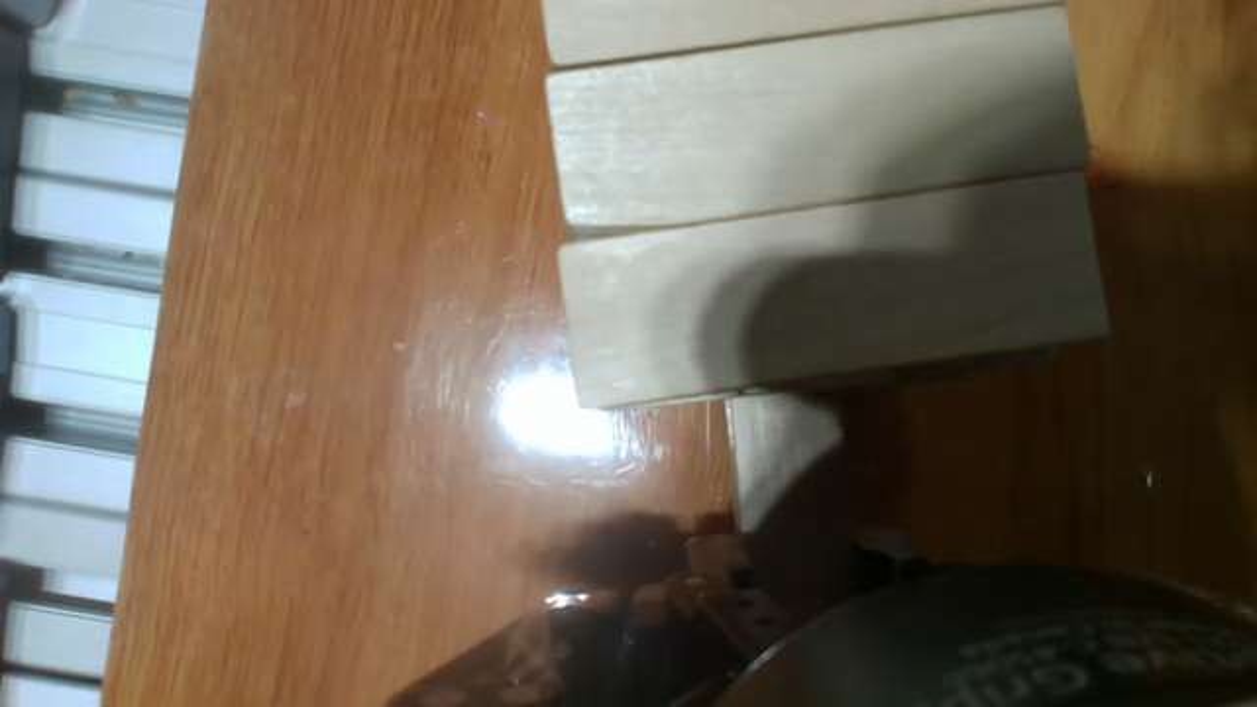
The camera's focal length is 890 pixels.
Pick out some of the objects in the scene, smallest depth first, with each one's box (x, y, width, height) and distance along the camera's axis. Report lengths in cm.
- light wooden block: [560, 173, 548, 234]; 12.7 cm
- light wooden block: [548, 6, 540, 232]; 12.7 cm

